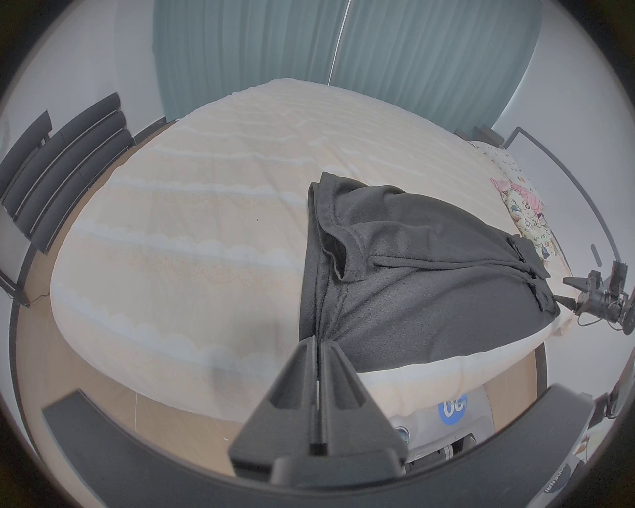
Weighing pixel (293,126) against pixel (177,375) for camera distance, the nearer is pixel (177,375).
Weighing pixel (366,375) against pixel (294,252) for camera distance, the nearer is pixel (366,375).
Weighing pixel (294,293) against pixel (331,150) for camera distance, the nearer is pixel (294,293).
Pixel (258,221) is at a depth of 0.150 m.
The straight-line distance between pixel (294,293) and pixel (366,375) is 0.076 m.
